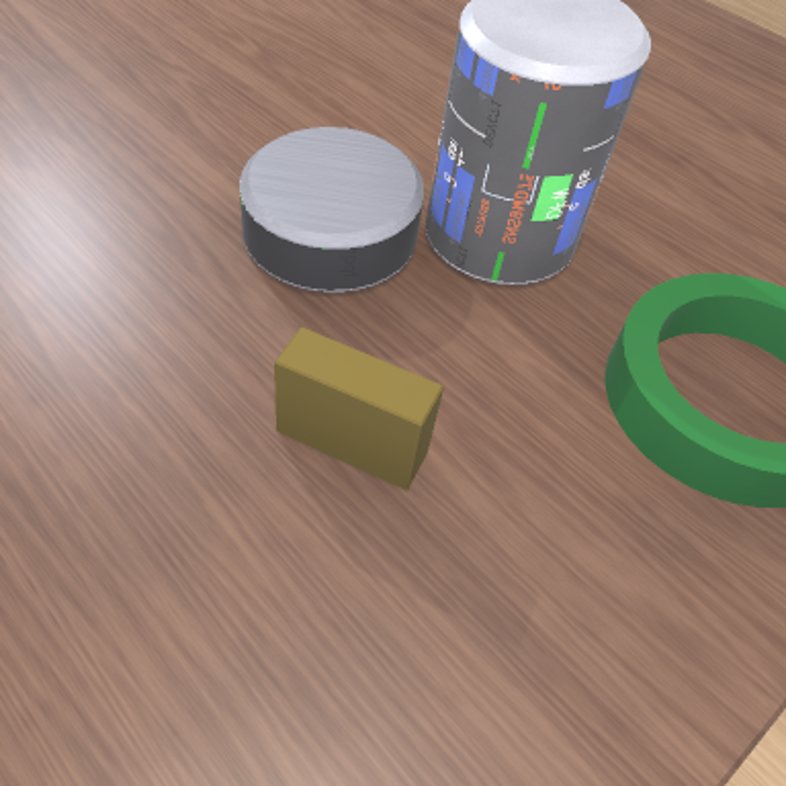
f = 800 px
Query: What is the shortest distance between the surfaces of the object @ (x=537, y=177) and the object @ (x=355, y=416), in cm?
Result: Approximately 9.8 cm
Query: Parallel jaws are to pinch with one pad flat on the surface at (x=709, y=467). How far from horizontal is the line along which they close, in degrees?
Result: Approximately 0°
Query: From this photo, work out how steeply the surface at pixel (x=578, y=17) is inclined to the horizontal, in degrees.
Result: Approximately 0°
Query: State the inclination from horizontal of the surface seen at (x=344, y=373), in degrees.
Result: Approximately 0°
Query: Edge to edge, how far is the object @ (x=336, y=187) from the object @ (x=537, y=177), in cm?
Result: Approximately 0.5 cm
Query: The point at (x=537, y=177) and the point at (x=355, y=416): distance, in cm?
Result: Approximately 12.7 cm
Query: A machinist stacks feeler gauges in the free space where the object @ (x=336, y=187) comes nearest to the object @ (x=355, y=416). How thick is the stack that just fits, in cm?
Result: Approximately 5.8 cm
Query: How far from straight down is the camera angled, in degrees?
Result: Approximately 38°
